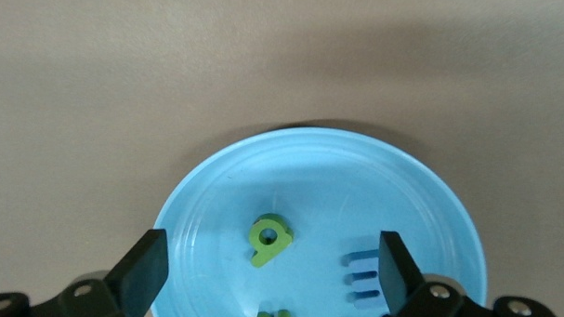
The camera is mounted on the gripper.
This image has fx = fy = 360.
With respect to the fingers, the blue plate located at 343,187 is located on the right.
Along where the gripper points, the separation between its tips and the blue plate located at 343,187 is 57 mm.
